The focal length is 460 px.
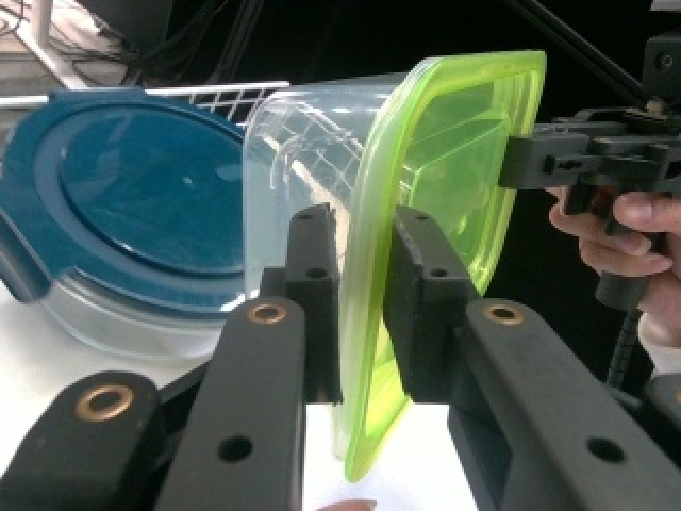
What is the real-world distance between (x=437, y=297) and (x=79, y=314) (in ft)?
0.459

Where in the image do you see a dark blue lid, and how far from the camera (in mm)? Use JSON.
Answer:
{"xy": [120, 201], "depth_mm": 191}

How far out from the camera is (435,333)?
85 mm

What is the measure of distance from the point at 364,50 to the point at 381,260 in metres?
1.351

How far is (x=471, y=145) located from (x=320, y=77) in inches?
52.92

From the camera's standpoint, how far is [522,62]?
172 mm

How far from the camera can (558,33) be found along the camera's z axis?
1.026 meters

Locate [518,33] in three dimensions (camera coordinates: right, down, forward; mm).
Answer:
(415, -520, 1086)

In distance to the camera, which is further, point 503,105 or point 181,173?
point 181,173

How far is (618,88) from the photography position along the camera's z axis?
3.142ft

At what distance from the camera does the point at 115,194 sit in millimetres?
192

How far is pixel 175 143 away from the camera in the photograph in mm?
237

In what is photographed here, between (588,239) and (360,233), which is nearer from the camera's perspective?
(360,233)

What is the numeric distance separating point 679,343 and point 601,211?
10.6 centimetres

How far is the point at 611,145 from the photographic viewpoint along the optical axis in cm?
20.0

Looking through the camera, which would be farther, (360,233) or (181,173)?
(181,173)

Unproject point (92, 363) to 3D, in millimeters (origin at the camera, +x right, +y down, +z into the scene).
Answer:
(-114, 50, 209)

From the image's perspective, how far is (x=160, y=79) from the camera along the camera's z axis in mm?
1757
